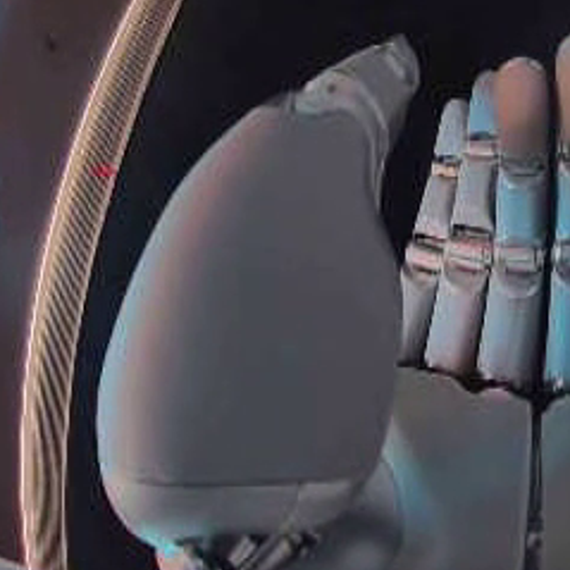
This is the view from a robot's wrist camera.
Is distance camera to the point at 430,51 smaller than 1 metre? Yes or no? Yes.
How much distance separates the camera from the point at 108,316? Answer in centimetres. 109.5 centimetres.
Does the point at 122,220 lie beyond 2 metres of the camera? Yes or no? No.
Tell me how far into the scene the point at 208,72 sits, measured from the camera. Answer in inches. 40.3 inches.
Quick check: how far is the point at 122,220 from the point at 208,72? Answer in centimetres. 53.6 centimetres.
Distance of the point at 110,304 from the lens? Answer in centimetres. 109.4 centimetres.
